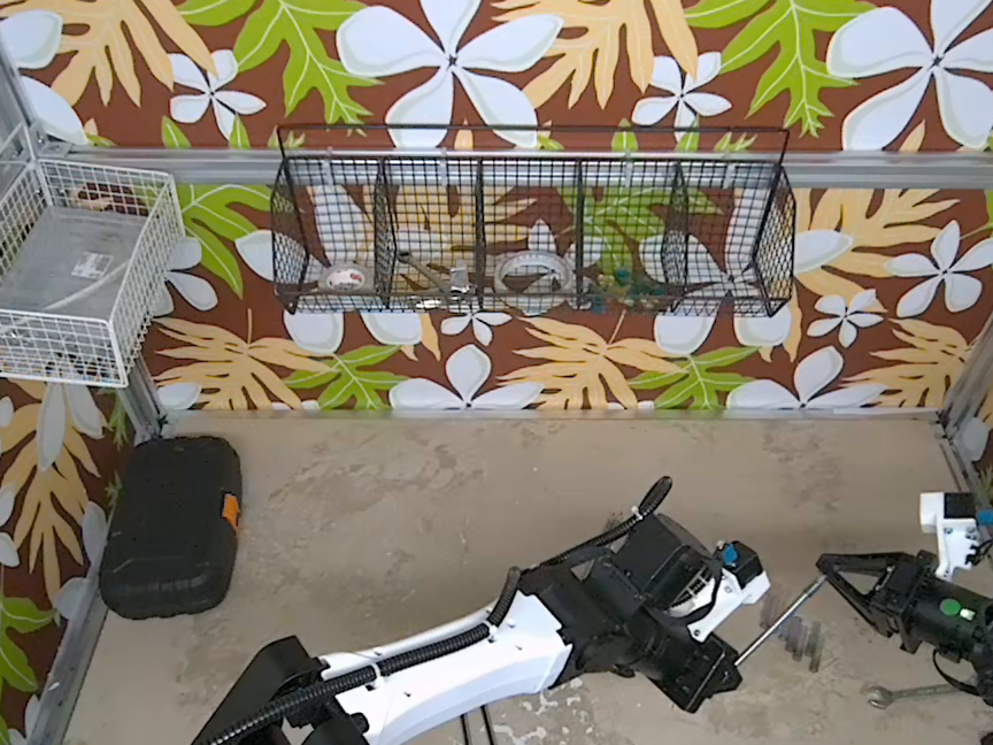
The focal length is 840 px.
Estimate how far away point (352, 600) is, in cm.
103.5
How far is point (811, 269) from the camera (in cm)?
108.1
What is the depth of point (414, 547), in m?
1.088
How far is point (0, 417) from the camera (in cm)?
91.3
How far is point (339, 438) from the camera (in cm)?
121.3
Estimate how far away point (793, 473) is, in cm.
116.6
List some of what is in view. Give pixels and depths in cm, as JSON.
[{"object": "white wire basket", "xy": [66, 273], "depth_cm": 86.9}, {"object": "black wire basket", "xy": [657, 222], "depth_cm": 99.2}, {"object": "black plastic tool case", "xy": [172, 534], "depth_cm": 101.6}]
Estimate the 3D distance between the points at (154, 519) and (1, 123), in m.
0.461
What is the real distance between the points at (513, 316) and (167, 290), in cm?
45.5
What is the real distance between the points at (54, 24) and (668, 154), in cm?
64.9
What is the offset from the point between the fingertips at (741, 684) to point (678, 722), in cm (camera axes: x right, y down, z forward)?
-3.4, 7.1, 13.3
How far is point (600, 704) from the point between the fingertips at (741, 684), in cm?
19.8
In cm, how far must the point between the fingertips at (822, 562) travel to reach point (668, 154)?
47.9
